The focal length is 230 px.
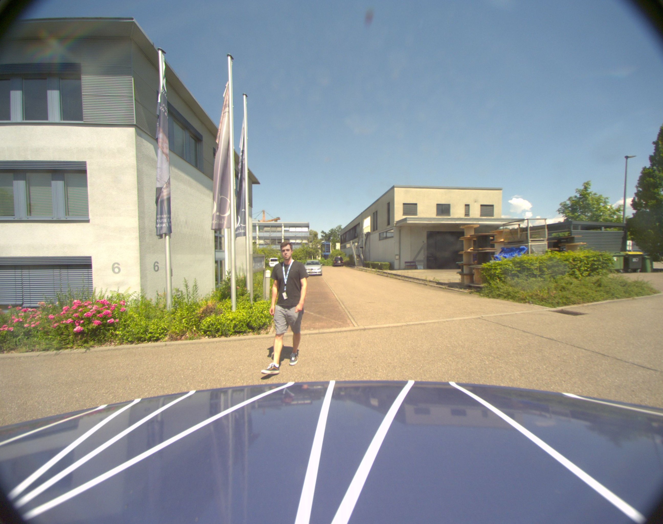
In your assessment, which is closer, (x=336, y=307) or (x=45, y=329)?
(x=45, y=329)

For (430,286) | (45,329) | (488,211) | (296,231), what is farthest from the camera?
(296,231)

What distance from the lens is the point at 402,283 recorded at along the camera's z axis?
49.6ft

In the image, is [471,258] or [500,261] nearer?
[500,261]

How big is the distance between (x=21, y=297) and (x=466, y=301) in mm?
15609

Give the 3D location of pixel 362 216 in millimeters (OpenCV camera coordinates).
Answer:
(5181, -8591, 41242)

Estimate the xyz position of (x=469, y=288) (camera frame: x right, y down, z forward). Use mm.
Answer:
(5802, 1030, 9892)

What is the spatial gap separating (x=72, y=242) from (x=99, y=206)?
60.7 inches

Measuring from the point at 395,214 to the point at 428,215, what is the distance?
375 cm

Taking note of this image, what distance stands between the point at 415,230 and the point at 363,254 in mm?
15665

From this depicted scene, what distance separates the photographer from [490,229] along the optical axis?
26.1 metres

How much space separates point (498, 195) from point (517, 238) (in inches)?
801

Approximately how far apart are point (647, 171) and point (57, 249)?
30969mm

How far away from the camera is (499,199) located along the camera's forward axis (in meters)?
26.0

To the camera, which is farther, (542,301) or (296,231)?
(296,231)

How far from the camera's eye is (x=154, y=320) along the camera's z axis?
5674 mm

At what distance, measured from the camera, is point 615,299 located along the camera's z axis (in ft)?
23.2

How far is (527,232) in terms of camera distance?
9431 mm

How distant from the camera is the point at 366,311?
7167 millimetres

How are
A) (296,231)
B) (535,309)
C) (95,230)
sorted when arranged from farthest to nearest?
(296,231), (95,230), (535,309)

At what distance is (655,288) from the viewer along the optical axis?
9.41 metres

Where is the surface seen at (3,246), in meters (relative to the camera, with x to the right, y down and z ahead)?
(-11.06, -0.60, 7.81)

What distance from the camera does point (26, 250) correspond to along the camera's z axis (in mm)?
7854
